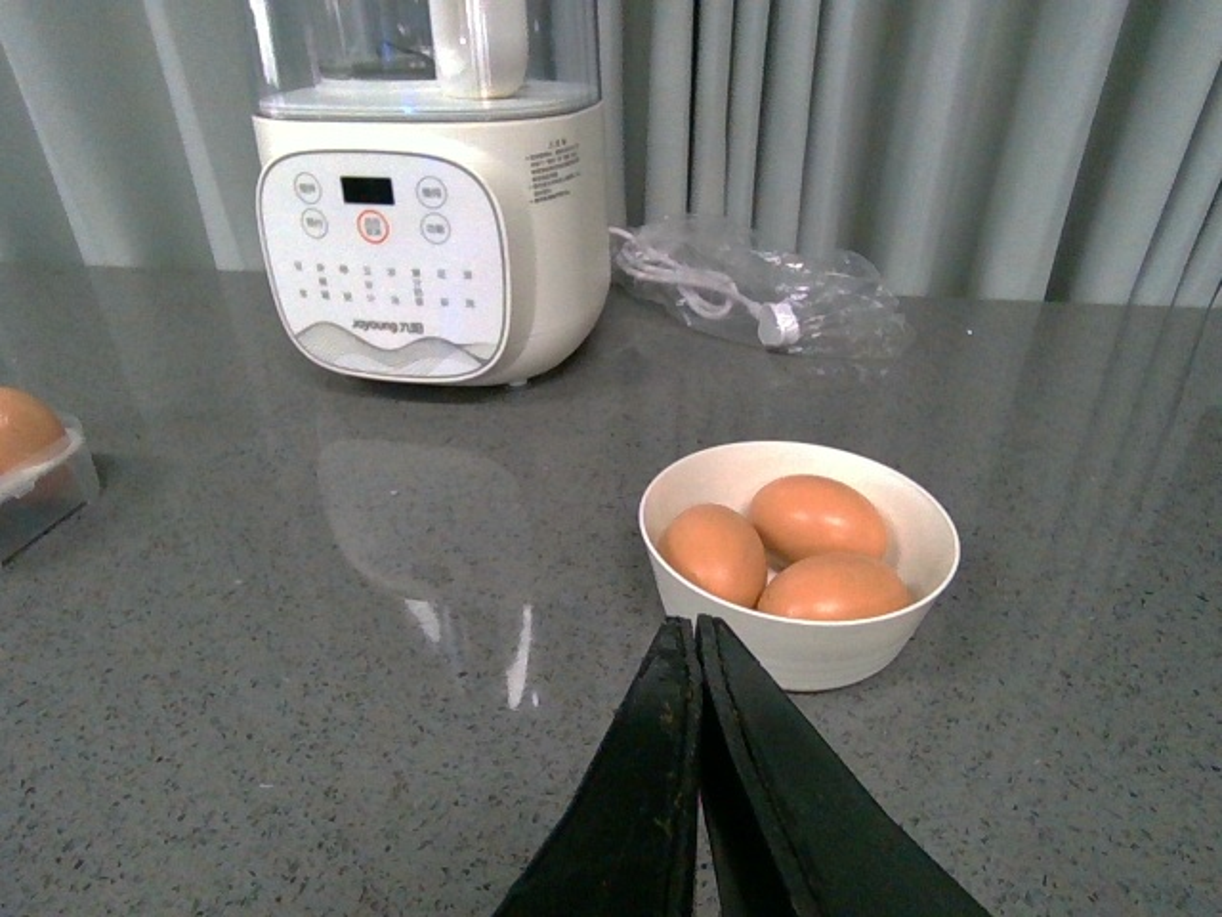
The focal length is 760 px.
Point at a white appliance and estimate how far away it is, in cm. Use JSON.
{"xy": [430, 132], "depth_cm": 39.2}
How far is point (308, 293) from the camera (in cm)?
44.5
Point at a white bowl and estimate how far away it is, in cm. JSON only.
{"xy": [804, 654], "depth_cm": 25.1}
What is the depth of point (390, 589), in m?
0.327
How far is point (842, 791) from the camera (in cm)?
6.9
